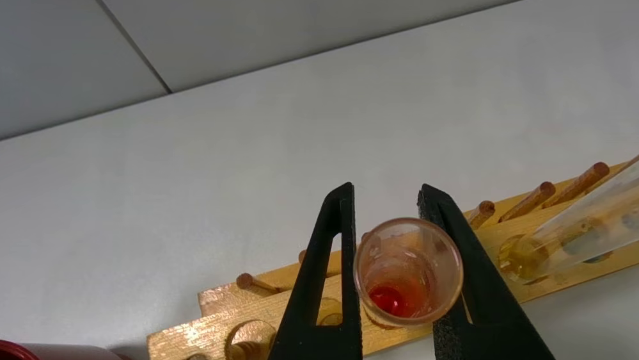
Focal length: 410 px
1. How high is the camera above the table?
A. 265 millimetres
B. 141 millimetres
A. 265 millimetres
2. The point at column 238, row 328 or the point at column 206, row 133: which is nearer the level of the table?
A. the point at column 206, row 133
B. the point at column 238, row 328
A. the point at column 206, row 133
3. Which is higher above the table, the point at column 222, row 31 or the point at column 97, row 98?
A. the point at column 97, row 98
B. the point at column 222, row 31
B. the point at column 222, row 31
